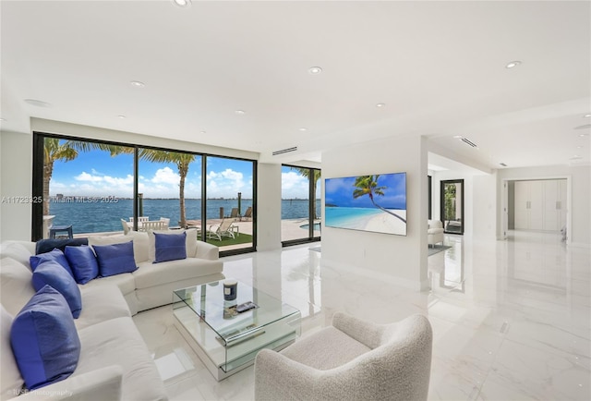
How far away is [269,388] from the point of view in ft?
4.34

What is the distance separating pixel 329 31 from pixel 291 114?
185 cm

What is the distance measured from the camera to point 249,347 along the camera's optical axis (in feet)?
7.12

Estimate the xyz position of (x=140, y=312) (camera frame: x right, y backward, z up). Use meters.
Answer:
(-1.86, -3.09, -1.35)

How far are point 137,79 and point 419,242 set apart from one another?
4234mm

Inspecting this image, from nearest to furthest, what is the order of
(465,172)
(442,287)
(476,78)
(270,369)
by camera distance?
(270,369)
(476,78)
(442,287)
(465,172)

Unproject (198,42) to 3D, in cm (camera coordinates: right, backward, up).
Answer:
(-79, -209, 128)

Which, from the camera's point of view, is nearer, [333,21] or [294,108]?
[333,21]

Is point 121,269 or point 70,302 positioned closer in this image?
point 70,302

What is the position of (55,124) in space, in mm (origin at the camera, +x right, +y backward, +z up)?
(-3855, -4145, 1225)

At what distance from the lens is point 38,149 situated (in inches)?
163

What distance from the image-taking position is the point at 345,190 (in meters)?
4.89

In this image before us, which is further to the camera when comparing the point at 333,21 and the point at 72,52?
the point at 72,52

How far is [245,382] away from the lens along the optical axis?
1.94 metres

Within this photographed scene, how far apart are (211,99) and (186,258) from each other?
7.62 ft

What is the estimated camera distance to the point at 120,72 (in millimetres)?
2562

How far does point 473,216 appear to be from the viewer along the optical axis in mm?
9117

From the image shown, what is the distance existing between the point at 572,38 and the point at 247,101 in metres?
3.04

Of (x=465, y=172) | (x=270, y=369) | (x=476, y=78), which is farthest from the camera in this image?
(x=465, y=172)

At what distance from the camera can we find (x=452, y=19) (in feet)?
5.92

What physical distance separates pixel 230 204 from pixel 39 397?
566cm

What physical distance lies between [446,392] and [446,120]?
3071mm

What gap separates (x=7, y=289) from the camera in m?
1.77
